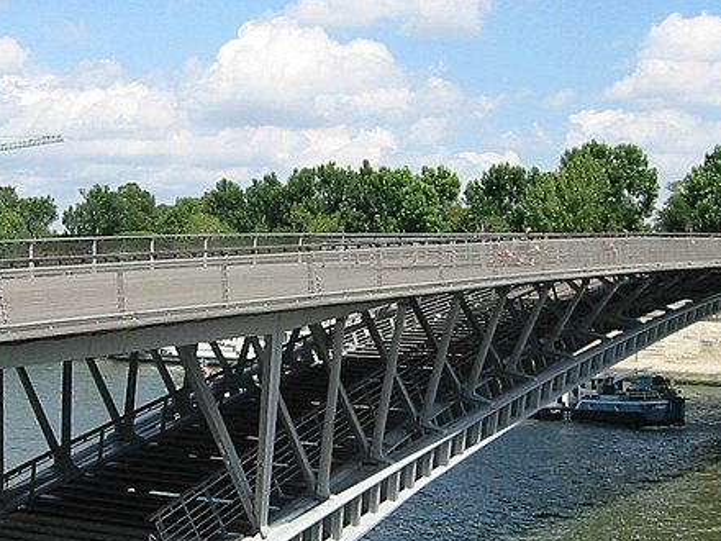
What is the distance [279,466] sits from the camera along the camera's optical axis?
98.5 feet

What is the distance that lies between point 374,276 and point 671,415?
43.1 m

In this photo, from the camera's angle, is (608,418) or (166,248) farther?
(608,418)

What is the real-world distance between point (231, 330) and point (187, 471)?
7649mm

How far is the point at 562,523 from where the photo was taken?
43356 millimetres

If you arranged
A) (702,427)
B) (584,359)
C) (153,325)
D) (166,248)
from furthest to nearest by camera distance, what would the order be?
(702,427), (584,359), (166,248), (153,325)

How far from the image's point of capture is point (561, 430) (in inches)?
2663

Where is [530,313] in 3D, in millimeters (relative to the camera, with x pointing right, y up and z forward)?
(4702, -1219, 38918)

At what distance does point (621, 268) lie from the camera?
40626 millimetres

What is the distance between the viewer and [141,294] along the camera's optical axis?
25040 millimetres

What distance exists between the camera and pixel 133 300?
23.8 meters

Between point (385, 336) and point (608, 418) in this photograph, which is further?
point (608, 418)

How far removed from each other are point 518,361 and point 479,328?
3.23 m

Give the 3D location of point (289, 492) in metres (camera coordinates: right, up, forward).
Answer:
(-1.57, -4.89, 30.35)

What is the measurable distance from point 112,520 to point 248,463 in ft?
12.3

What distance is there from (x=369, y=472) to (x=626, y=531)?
46.2ft

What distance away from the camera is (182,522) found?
2683cm

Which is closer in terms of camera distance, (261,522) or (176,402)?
(261,522)

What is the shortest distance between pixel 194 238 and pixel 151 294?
7.89 metres

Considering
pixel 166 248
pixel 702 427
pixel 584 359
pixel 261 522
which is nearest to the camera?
pixel 261 522

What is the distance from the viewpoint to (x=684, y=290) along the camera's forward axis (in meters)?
57.6

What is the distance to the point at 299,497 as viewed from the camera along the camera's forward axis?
2960cm

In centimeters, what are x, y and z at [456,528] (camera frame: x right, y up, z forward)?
(289, -780, 4186)
